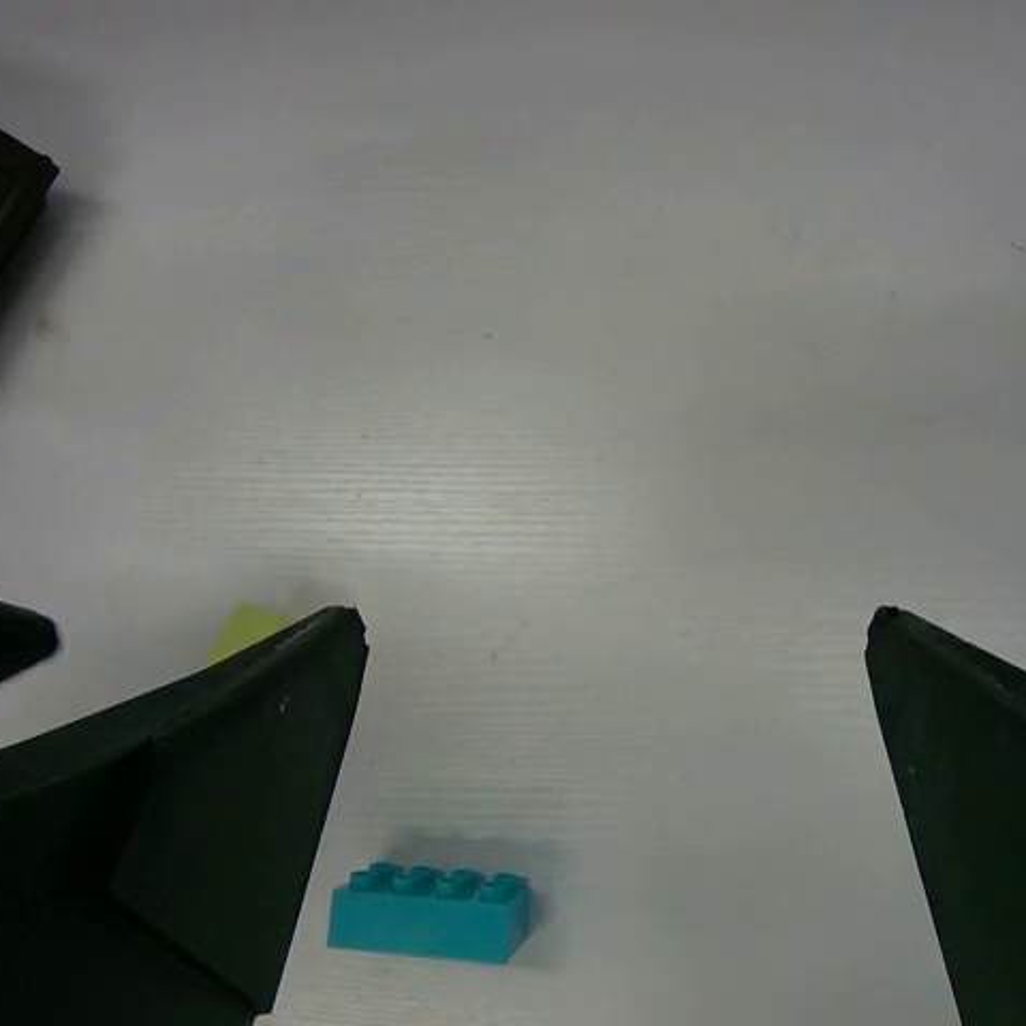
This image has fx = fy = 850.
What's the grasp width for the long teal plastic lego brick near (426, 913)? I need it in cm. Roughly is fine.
3

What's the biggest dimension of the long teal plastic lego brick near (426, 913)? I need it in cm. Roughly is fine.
7

